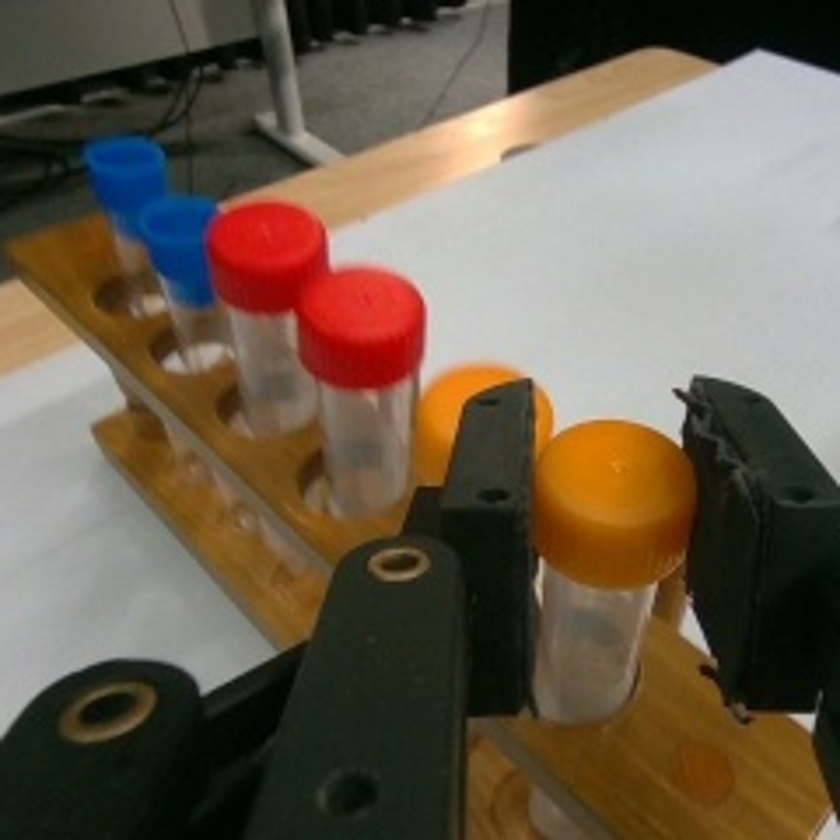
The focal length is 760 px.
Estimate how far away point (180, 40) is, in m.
1.491
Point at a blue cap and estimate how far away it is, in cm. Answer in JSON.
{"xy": [176, 218], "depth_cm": 15.6}
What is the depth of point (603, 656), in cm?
9.7
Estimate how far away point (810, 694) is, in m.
0.080
